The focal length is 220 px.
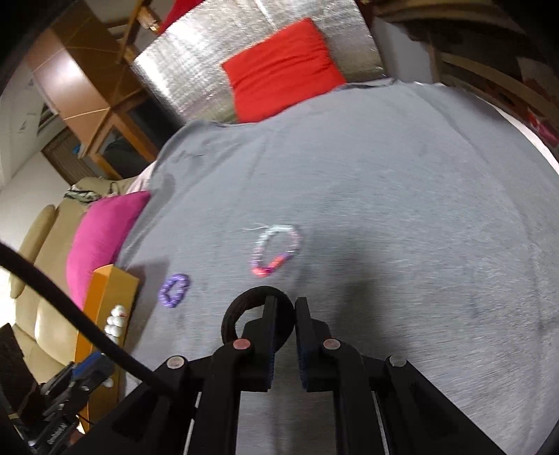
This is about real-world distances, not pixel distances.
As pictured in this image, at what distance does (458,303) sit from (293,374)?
0.13 meters

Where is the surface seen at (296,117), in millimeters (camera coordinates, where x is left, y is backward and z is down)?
(-32, -431, -296)

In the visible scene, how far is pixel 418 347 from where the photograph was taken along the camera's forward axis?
0.366 ft

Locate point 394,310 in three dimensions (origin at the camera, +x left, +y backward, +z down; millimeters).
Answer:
(-81, -136, 47)

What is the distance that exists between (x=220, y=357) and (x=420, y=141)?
301mm

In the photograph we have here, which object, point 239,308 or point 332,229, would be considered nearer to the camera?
point 239,308

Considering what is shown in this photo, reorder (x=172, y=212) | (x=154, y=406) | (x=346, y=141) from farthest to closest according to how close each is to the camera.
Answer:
(x=172, y=212)
(x=346, y=141)
(x=154, y=406)

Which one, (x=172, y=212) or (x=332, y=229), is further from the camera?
(x=172, y=212)

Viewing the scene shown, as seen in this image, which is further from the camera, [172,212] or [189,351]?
[172,212]

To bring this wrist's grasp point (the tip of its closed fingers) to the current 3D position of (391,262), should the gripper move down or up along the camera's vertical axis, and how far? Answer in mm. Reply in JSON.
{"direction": "up", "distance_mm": 23}

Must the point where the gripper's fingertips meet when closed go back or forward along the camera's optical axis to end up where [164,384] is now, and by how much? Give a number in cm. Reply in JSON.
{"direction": "back", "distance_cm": 7.6}

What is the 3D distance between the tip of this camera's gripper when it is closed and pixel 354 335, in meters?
0.06

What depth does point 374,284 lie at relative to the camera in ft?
0.51

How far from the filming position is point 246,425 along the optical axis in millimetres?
127

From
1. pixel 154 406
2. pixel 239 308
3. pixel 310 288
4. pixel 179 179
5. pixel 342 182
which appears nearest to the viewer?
pixel 154 406

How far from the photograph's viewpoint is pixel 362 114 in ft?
1.02

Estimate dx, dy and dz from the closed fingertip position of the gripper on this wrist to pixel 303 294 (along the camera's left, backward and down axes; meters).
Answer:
(-0.016, -0.048, 0.005)

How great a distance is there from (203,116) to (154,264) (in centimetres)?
87.4

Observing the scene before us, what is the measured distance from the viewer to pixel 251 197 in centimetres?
30.3

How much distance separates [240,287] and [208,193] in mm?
254

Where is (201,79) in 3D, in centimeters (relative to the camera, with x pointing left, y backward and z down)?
(36.8, -70.4, -75.1)

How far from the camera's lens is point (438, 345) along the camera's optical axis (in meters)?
0.10

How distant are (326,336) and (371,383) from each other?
30 millimetres

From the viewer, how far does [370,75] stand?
60.3cm

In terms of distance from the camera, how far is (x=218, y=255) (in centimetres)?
26.0

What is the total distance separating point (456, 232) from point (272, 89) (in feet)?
2.30

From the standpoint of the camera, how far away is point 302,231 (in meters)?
0.22
